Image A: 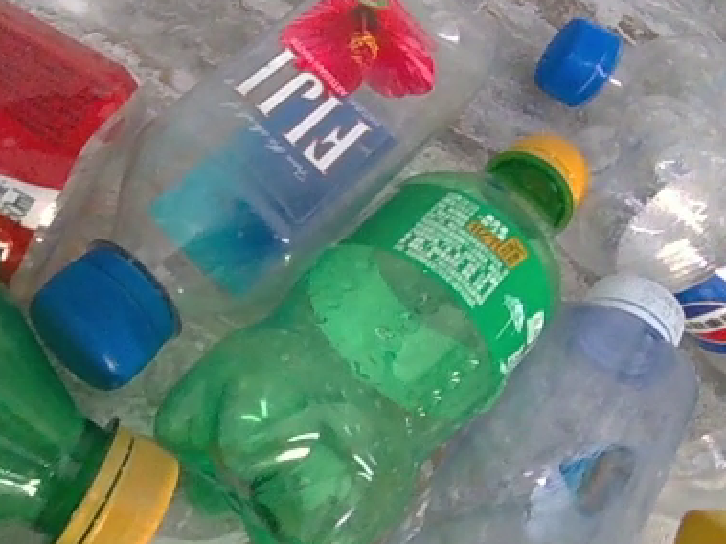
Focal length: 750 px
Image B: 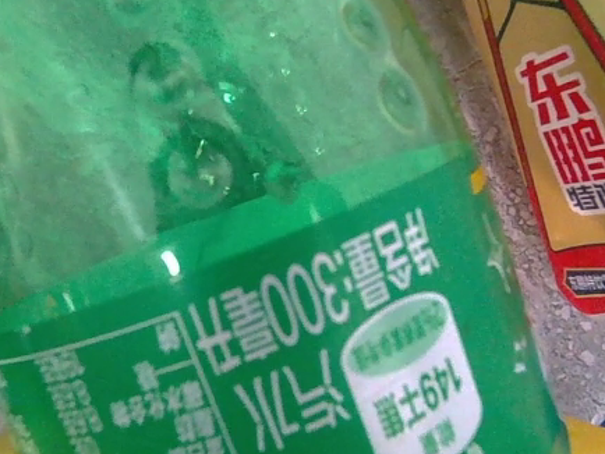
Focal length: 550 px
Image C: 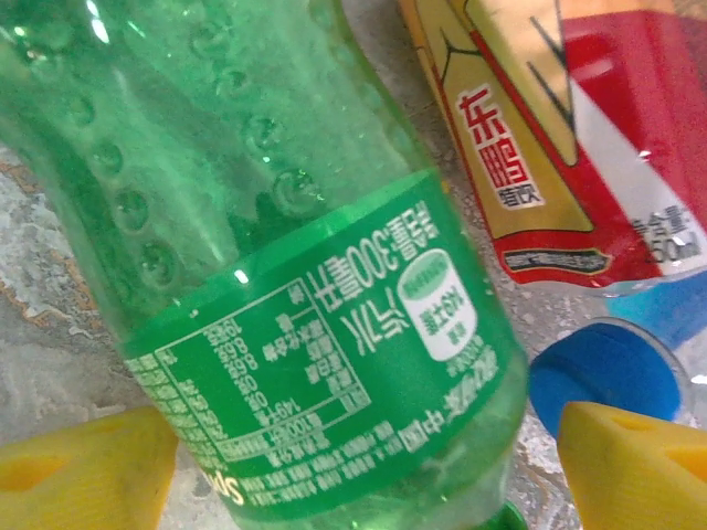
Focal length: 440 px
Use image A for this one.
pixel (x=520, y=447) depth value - 21 cm.
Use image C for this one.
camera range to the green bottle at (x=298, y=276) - 5 cm.
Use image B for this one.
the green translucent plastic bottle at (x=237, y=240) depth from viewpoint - 5 cm.
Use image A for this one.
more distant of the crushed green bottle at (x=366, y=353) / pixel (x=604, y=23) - Pixel (x=604, y=23).
